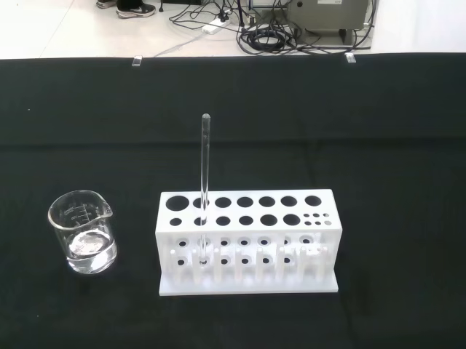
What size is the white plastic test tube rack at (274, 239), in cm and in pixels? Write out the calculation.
Physical span ≈ 22.6 cm
Opposite edges: (157, 244), (339, 240)
Span in the image = √((339 − 157)² + (244 − 240)²) = 182 px
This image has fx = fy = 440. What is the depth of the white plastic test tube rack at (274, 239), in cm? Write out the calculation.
Depth = focal length × physical span / span in the image = 440 × 22.6 / 182 = 54.6 cm
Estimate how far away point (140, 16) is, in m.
2.89
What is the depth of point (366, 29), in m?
2.70
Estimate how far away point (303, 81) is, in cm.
97.4
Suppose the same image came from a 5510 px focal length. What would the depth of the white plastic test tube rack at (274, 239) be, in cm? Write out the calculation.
Depth = focal length × physical span / span in the image = 5510 × 22.6 / 182 = 684.2 cm
